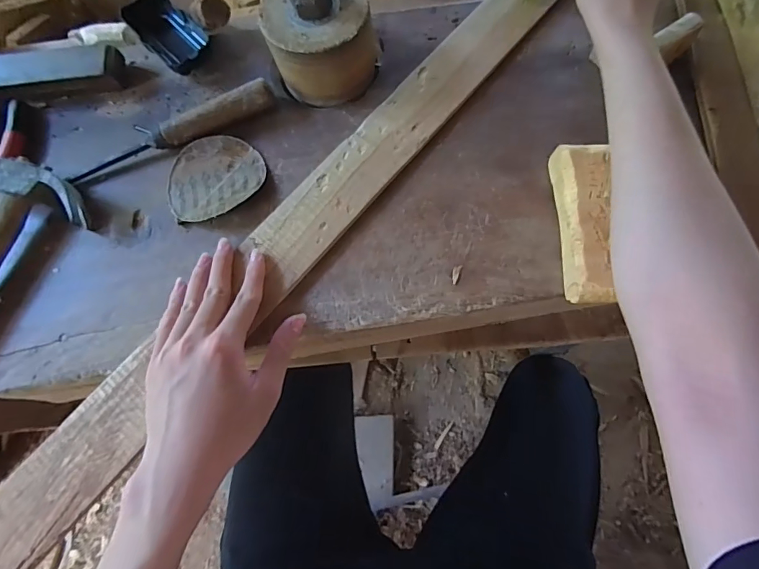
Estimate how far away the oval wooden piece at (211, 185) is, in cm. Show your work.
Endpoints: (168, 179), (266, 179)
Physical size ≈ 9.3 cm
Apparent size = 266 - 168 = 98 px
Focal length ≈ 440 px
Distance = focal length · physical size / apparent size = 440 · 9.3 / 98 = 41.8 cm
